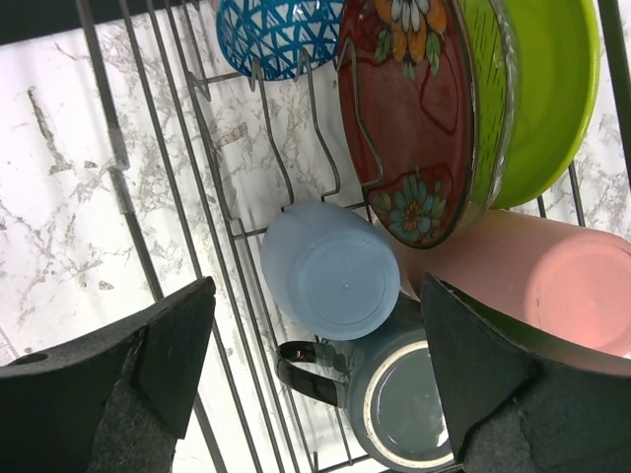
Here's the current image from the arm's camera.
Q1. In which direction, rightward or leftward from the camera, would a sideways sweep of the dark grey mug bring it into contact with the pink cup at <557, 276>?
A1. Rightward

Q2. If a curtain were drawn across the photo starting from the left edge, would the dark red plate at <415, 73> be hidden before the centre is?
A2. No

